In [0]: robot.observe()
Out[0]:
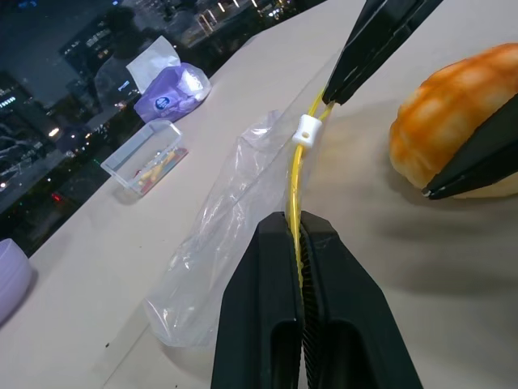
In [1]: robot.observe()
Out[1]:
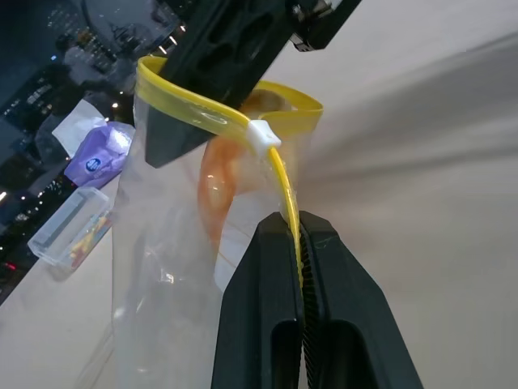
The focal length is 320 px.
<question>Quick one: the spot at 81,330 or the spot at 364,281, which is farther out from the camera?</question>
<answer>spot at 81,330</answer>
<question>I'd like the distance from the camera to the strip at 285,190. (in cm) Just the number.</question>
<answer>8.4</answer>
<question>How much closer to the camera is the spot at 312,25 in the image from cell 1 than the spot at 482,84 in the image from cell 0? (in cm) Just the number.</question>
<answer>4.0</answer>
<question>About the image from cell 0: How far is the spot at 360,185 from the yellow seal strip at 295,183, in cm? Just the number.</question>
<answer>10.8</answer>
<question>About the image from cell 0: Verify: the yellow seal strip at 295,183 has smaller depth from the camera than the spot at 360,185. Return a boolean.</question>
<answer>true</answer>
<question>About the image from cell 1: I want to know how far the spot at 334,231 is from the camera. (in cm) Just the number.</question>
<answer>7.7</answer>
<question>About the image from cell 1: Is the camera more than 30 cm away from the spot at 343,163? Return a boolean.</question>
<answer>false</answer>
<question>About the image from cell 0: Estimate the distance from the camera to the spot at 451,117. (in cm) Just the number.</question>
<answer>13.9</answer>
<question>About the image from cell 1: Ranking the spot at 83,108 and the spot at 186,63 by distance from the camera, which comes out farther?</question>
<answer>spot at 83,108</answer>
